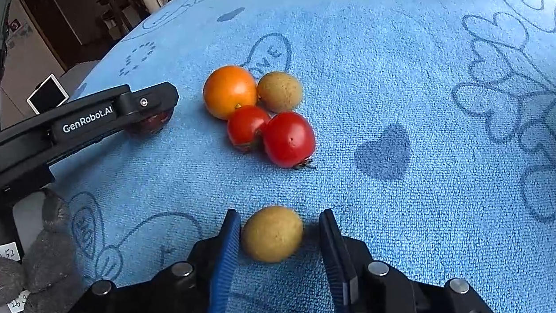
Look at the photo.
(1) Given a maximum jaw aperture of 57 mm, is the red tomato at (288,136) narrow enough to be grasped between the jaws?
A) No
B) Yes
Solution: B) Yes
(2) From what you can see, is the tan fruit at (271,236) narrow enough to fit between fingers opened to 13 mm?
A) No
B) Yes
Solution: A) No
(3) Is the tan fruit at (271,236) located up or down from the red tomato at (288,136), as seen in the picture?
A) up
B) down
Solution: B) down
